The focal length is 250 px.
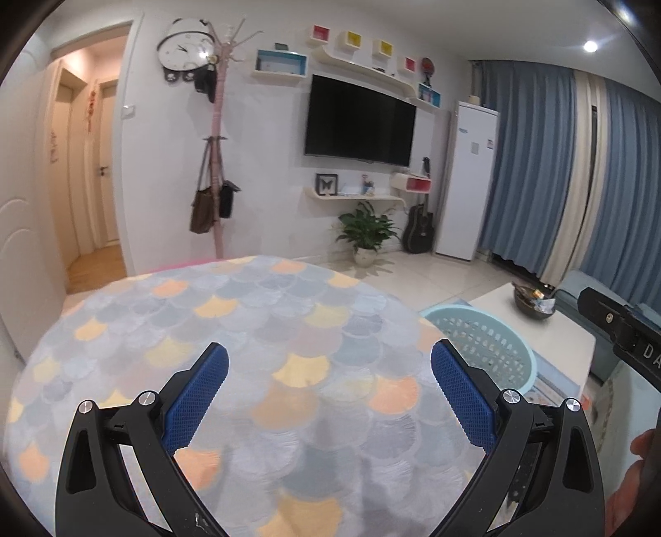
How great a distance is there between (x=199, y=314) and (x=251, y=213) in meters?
1.548

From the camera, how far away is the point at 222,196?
51.81 inches

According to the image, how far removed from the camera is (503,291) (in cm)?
111.3

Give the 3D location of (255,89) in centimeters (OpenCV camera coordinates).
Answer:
(-49.6, -121.8, 130.0)

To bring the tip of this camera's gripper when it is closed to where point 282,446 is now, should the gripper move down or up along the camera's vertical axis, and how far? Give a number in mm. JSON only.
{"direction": "down", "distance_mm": 97}

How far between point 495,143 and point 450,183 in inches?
26.37

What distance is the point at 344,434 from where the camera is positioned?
0.572 ft

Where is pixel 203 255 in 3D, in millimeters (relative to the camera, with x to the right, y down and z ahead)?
(-904, -125, 1644)

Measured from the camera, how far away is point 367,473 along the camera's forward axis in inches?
5.59

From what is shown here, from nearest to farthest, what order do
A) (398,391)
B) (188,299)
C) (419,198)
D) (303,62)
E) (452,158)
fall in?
1. (398,391)
2. (188,299)
3. (303,62)
4. (452,158)
5. (419,198)

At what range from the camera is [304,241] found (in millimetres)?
2017

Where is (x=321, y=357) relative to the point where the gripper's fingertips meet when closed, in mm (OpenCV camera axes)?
(-9, 51, 120)

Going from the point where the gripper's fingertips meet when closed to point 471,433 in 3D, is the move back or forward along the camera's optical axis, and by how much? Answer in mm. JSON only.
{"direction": "back", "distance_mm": 66}

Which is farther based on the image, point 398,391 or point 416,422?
point 398,391

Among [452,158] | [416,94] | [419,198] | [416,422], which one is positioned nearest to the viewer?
[416,422]

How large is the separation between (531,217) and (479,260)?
84.1 cm

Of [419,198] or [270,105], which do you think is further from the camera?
[419,198]

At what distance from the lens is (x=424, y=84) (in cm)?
184.3

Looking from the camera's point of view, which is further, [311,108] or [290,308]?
[311,108]

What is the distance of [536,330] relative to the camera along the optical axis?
2.687ft

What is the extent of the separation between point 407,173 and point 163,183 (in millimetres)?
2026

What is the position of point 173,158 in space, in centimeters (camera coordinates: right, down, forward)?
(-99.1, -72.9, 125.9)

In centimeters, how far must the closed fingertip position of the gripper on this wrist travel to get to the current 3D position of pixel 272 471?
11.6

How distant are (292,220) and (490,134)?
6.918 ft

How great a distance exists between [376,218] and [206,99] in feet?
5.184

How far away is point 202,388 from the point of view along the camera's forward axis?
81 millimetres

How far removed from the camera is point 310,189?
1782 mm
